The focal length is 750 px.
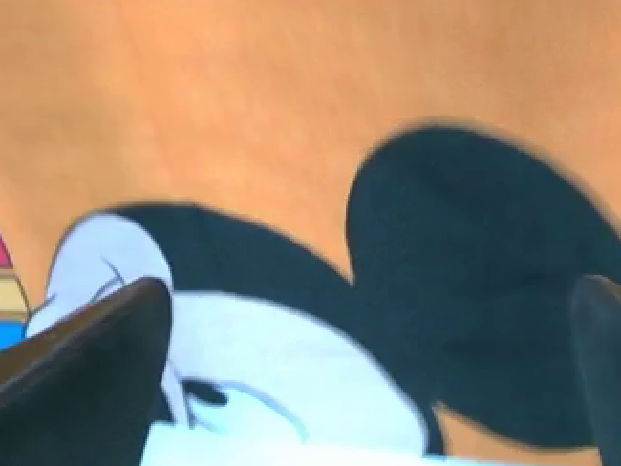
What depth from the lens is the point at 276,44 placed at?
0.995 feet

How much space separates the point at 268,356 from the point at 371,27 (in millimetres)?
187

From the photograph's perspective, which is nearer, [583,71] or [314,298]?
[583,71]

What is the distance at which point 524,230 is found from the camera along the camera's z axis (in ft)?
0.96

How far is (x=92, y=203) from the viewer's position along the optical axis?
398mm

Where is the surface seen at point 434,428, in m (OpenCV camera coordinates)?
(0.062, 0.096, 0.370)

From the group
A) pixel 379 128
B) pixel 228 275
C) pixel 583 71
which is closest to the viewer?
pixel 583 71

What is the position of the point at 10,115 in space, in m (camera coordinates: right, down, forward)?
(-0.151, -0.060, 0.393)

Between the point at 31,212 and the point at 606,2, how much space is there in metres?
0.32

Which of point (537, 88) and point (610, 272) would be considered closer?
point (537, 88)

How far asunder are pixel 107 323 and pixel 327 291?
0.798 feet

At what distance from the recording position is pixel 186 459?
47.4 centimetres

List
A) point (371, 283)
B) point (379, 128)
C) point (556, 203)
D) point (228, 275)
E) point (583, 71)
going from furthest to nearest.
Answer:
point (228, 275) → point (371, 283) → point (379, 128) → point (556, 203) → point (583, 71)

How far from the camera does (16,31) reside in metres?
0.36

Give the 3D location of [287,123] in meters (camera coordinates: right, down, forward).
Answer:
(-0.009, -0.047, 0.320)

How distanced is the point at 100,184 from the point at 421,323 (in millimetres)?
176

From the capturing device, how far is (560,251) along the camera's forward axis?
29.1 cm

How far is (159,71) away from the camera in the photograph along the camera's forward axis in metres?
0.34

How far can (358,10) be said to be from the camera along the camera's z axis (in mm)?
281

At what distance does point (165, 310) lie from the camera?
13.9 centimetres

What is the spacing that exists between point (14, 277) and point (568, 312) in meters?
0.32

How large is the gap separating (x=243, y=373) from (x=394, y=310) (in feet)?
0.35

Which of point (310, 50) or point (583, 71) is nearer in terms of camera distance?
point (583, 71)
